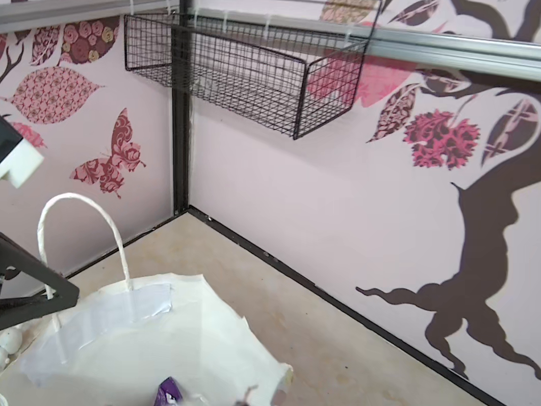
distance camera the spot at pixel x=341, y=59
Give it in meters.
0.572 metres
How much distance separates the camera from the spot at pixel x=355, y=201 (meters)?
0.671 metres
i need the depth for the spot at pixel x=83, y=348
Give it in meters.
0.284 metres
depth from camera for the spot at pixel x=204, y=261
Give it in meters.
0.737 metres
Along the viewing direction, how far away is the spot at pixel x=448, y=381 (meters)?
0.620 metres
